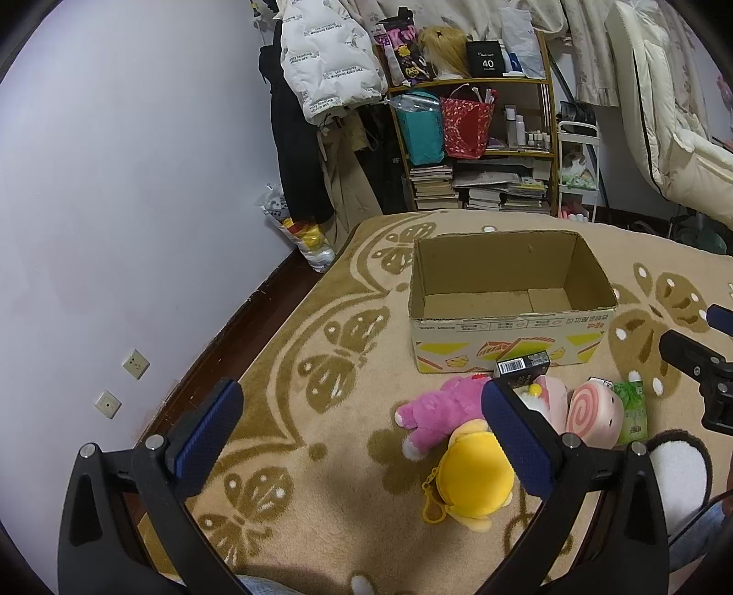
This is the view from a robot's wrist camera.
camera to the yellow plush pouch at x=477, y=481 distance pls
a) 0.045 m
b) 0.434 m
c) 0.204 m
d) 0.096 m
c)
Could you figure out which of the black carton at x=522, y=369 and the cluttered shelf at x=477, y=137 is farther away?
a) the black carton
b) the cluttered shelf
b)
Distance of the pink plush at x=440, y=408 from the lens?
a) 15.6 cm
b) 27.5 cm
b)
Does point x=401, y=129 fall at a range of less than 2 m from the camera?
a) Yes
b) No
a)
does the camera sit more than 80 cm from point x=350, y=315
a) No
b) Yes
a)
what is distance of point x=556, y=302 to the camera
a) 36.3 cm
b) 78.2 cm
a)
